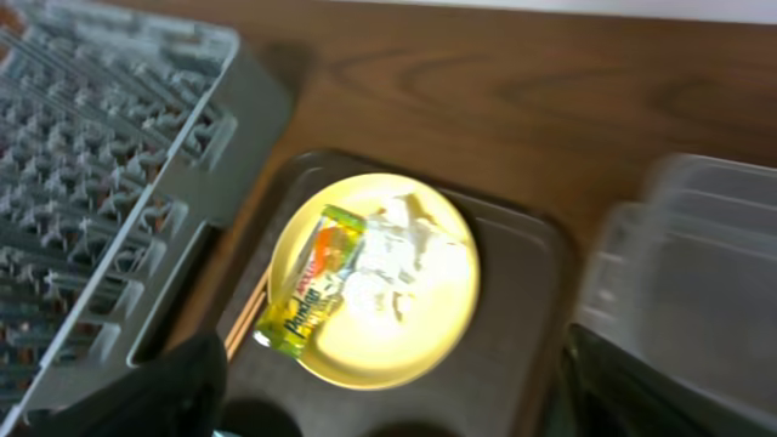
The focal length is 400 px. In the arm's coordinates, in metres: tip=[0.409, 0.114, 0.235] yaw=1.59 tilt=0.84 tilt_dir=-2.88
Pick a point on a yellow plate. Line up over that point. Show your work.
Yellow plate: at (362, 358)
Where the gripper would land: (463, 371)
Gap right in the picture ≈ -0.084 m
Gap up in the picture ≈ 0.010 m
Picture right, in the arm's axes = (cos(yaw), sin(yaw)) = (cos(1.59), sin(1.59)) = (-0.019, 1.000)
Picture up, in the arm's axes = (-sin(yaw), cos(yaw)) = (-1.000, -0.019)
Move = gap right × picture right + gap up × picture up = -0.084 × (-0.019, 1.000) + 0.010 × (-1.000, -0.019) = (-0.008, -0.084) m
New position = tip + move = (0.409, 0.114) + (-0.008, -0.084) = (0.401, 0.030) m
Length of the move = √((-0.008)² + (-0.084)²) = 0.084 m
Lined up before moving (within 0.02 m)? 0.084 ≥ 0.02, so no
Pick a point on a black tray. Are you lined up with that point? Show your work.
Black tray: at (476, 398)
Where the gripper would land: (463, 371)
Gap right in the picture ≈ 0.009 m
Gap up in the picture ≈ -0.020 m
Picture right, in the arm's axes = (cos(yaw), sin(yaw)) = (cos(1.59), sin(1.59)) = (-0.019, 1.000)
Picture up, in the arm's axes = (-sin(yaw), cos(yaw)) = (-1.000, -0.019)
Move = gap right × picture right + gap up × picture up = 0.009 × (-0.019, 1.000) + (-0.020) × (-1.000, -0.019) = (0.020, 0.009) m
New position = tip + move = (0.409, 0.114) + (0.020, 0.009) = (0.429, 0.123) m
Length of the move = √(0.020² + 0.009²) = 0.022 m
Lined up (within 0.02 m)? 0.022 ≥ 0.02, so no
